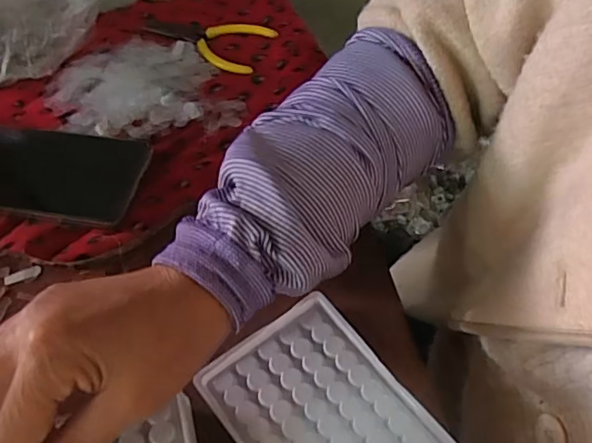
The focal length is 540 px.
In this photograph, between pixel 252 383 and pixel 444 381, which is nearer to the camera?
pixel 252 383

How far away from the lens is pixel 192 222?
0.960ft

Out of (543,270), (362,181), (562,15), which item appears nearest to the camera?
(562,15)

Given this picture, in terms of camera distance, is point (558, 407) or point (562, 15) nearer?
point (562, 15)

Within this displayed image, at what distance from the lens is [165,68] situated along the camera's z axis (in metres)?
0.474

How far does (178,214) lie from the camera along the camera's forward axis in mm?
385

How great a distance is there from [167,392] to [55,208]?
365 mm

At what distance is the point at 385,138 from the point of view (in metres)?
0.305

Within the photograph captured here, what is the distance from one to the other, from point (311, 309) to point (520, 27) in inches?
7.71

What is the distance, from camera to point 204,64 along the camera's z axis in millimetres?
480

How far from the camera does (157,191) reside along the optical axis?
1.292 ft

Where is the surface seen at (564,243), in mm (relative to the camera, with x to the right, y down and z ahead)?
(130, 11, 260)

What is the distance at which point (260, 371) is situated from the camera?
1.048ft

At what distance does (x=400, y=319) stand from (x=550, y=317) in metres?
0.098

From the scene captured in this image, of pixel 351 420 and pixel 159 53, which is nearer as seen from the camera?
pixel 351 420

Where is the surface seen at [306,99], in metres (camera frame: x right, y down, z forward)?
(0.006, -0.070, 0.317)

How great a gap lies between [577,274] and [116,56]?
1.328 feet

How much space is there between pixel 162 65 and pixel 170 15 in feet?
0.261

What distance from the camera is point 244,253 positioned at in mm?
268

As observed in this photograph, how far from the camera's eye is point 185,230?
0.289m

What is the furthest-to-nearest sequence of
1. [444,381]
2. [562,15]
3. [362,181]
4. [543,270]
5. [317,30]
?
[317,30]
[444,381]
[362,181]
[543,270]
[562,15]

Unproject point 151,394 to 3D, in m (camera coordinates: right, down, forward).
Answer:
(-0.066, 0.079, 0.246)

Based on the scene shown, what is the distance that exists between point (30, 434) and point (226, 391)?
0.364 feet
